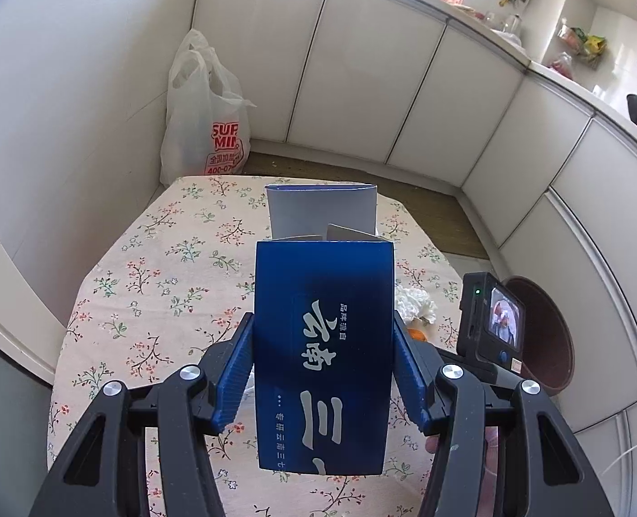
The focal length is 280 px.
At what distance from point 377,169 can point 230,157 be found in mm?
608

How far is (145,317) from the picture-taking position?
282 millimetres

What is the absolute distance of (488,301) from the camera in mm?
200

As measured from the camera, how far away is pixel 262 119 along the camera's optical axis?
0.896m

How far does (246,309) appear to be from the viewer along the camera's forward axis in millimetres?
330

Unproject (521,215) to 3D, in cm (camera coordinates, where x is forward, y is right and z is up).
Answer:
(80.5, 73.4, 15.1)

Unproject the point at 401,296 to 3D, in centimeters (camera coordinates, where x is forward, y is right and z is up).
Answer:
(37.0, 11.4, -5.3)

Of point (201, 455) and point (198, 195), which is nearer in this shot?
point (201, 455)

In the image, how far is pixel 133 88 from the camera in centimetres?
45.3

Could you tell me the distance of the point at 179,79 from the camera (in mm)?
578

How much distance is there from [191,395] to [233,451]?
219mm

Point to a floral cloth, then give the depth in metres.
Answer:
(155,295), 0.305 metres

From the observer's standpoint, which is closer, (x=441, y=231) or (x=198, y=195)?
(x=198, y=195)

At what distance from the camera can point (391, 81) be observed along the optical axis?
79.9 centimetres

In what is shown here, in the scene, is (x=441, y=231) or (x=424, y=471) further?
(x=441, y=231)

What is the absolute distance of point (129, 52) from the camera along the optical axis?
14.49 inches

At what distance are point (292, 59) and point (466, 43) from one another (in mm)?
625

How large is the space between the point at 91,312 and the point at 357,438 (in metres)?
0.340
